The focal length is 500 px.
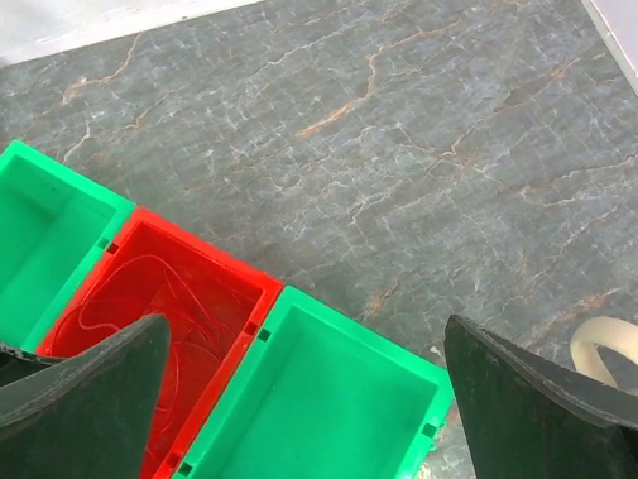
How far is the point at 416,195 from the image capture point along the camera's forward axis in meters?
0.415

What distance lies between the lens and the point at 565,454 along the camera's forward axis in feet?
0.259

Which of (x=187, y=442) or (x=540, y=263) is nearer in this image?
(x=187, y=442)

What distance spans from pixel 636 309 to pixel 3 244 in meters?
0.493

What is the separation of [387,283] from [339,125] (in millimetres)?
151

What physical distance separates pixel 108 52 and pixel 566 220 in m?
0.456

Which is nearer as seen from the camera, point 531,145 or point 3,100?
point 531,145

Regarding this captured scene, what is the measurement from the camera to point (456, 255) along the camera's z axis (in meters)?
0.393

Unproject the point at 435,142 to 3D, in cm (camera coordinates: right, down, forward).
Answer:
(10.0, -8.4, 43.2)

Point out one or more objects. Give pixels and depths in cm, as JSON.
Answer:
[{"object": "tape roll", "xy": [624, 348], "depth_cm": 24.3}]

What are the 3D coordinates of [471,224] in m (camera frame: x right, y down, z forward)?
(0.123, -0.012, 0.402)

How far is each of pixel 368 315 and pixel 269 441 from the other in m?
0.118

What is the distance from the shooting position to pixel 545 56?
0.456 meters

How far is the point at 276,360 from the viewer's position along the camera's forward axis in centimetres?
33.7

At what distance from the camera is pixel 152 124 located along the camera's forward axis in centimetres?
46.1

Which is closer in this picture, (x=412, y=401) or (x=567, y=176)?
(x=412, y=401)

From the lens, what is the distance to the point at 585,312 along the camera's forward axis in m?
0.369

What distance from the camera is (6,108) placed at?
48.2 cm
